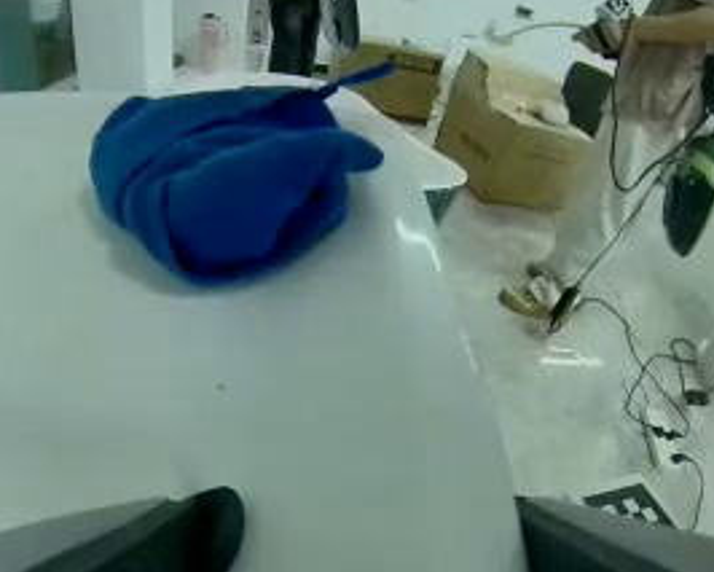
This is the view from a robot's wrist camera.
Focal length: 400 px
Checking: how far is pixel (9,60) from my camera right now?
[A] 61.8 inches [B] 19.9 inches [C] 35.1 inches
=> C
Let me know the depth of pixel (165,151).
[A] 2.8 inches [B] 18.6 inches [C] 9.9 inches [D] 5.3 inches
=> D
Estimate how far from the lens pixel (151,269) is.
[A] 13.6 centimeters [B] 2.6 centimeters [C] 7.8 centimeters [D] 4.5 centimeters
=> A
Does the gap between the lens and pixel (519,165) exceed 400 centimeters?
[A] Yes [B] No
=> B
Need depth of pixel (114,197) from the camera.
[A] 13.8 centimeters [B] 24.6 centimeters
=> A
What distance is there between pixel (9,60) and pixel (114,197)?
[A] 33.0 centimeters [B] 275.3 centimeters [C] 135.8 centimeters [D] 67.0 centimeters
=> C
